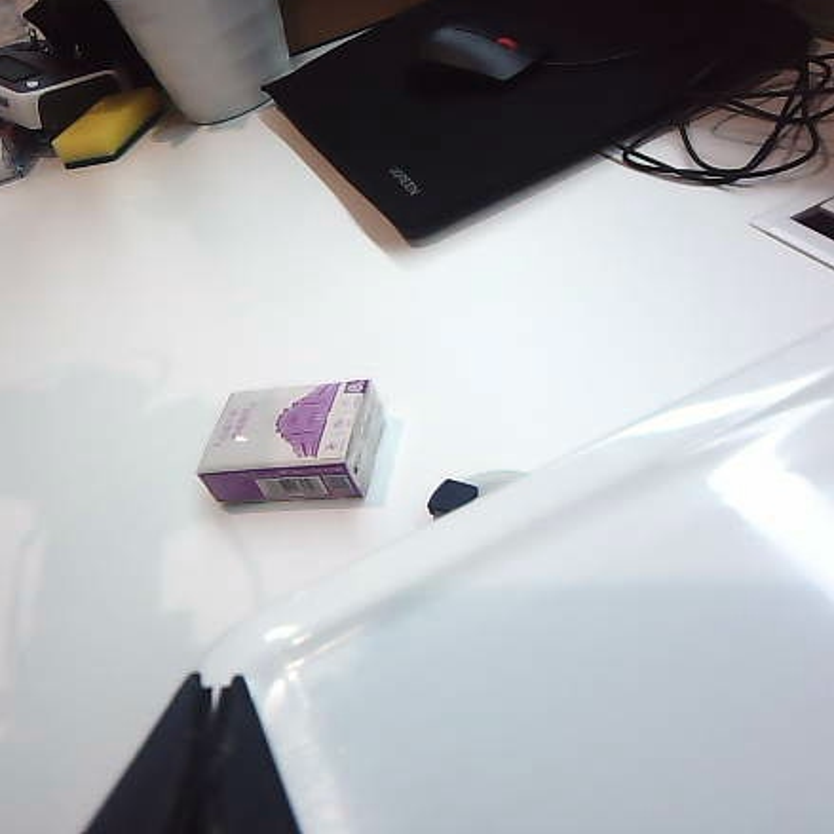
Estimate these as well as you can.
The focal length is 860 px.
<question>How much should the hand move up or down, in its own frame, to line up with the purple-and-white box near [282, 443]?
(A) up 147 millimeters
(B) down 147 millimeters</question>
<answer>B</answer>
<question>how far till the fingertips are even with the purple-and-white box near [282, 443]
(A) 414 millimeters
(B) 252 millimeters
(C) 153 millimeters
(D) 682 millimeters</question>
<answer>B</answer>
